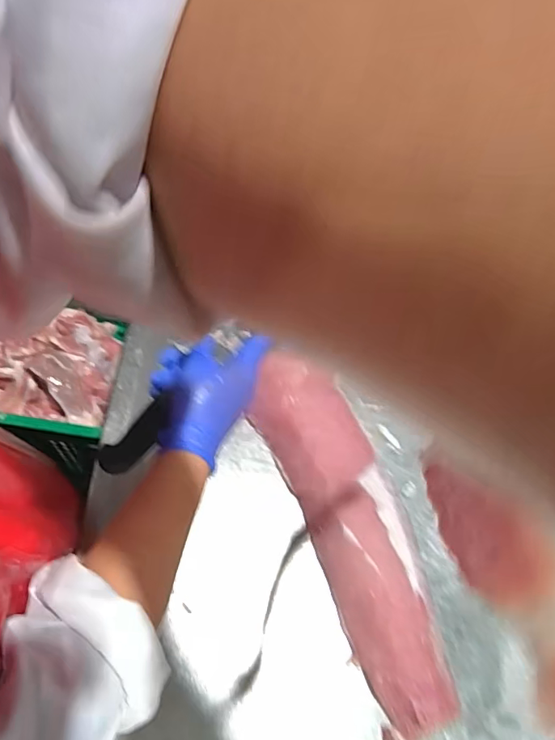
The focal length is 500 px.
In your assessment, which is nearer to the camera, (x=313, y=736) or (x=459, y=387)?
(x=459, y=387)

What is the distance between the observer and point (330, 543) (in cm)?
54.5

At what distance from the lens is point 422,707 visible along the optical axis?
0.465m

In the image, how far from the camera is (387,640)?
1.596 feet

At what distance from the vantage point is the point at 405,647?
0.483m

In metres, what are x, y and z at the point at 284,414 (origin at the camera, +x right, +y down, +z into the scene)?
(0.005, 0.064, 0.617)

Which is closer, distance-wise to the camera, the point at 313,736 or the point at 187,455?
the point at 187,455

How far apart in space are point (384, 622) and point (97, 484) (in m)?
0.347

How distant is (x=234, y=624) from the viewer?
49.7 centimetres

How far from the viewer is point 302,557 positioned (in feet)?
1.842

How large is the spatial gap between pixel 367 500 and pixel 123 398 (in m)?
0.311

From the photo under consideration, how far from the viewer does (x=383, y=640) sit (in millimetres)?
488

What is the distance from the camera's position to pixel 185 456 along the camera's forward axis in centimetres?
37.6

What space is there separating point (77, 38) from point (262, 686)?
54.0cm

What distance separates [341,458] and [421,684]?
0.252 meters

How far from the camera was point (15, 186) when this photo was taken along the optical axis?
149 mm

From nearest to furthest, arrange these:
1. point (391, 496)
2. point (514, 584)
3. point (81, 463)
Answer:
1. point (514, 584)
2. point (391, 496)
3. point (81, 463)

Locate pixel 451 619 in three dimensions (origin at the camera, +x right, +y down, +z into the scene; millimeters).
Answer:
(197, 289, 556)

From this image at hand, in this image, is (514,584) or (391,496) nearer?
(514,584)

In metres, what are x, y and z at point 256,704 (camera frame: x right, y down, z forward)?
(-0.014, 0.356, 0.457)

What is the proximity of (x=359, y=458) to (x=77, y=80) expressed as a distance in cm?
52.3

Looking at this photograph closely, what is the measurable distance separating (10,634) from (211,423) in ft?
0.723

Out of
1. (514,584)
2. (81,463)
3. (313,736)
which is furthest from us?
(81,463)
